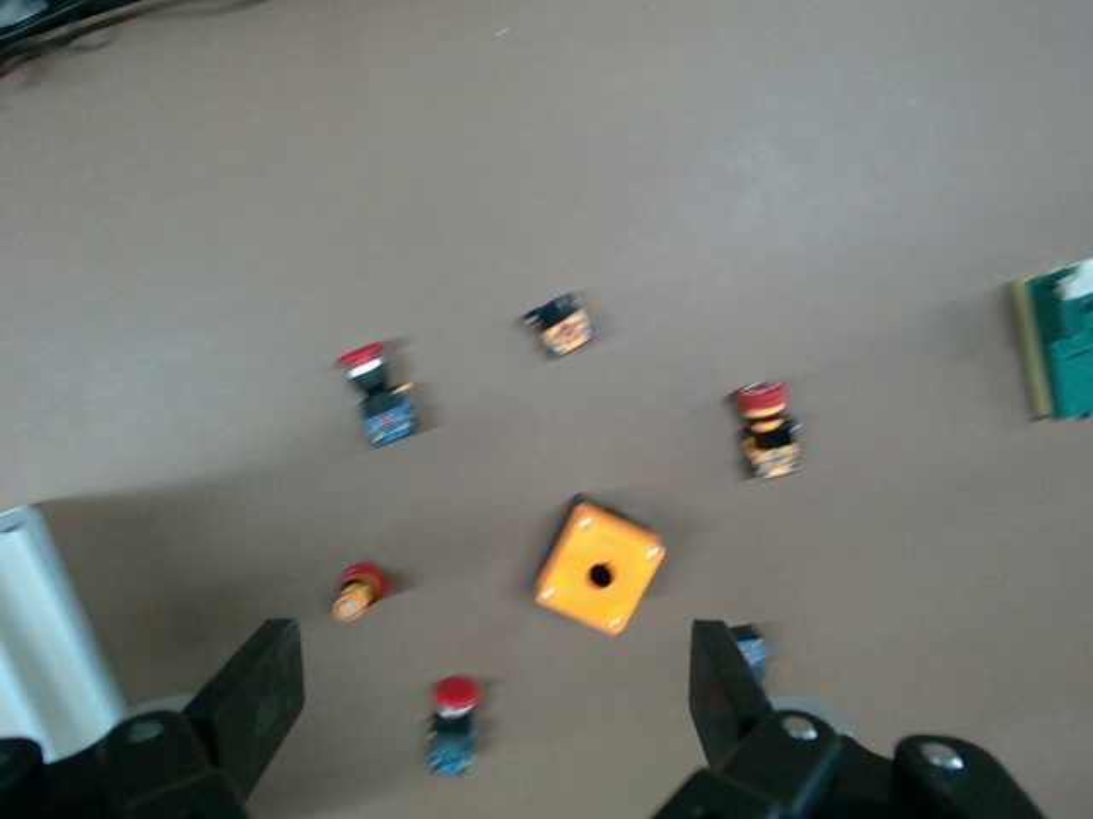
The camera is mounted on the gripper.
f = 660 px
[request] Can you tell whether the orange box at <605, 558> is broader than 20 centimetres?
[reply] no
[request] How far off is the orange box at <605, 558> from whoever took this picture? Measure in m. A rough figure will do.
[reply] approx. 0.51 metres
